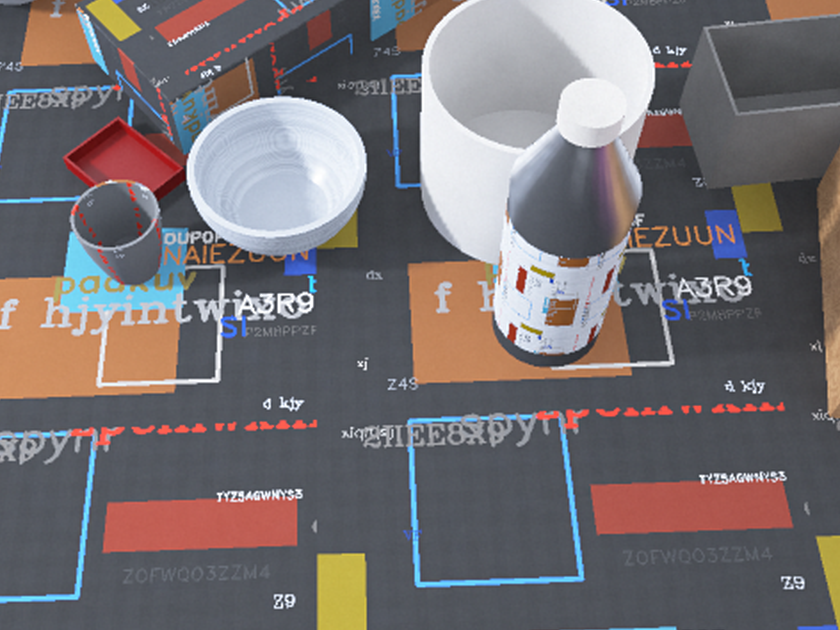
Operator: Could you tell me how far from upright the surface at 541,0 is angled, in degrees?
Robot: Around 0°.
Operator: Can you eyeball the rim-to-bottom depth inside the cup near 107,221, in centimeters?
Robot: Around 4.4 cm.
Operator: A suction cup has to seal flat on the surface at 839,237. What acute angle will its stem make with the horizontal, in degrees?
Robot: Around 0°.
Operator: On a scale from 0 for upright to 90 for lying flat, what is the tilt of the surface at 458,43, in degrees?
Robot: Around 0°.
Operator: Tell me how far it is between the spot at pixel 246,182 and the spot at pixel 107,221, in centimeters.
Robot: Around 9.3 cm.
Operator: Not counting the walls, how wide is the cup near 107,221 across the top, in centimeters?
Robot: Around 4.8 cm.
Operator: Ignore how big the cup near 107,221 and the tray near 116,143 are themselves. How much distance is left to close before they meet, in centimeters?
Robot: Around 1.3 cm.
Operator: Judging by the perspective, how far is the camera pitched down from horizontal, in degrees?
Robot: Around 58°.
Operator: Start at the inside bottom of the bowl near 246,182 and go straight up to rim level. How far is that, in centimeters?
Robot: Around 4.3 cm.
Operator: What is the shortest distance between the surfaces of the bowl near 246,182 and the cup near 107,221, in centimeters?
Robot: Around 2.1 cm.
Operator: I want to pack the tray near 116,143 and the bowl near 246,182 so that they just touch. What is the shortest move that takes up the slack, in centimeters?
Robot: Around 2.7 cm.
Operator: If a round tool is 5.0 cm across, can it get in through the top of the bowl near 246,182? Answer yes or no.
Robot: Yes.
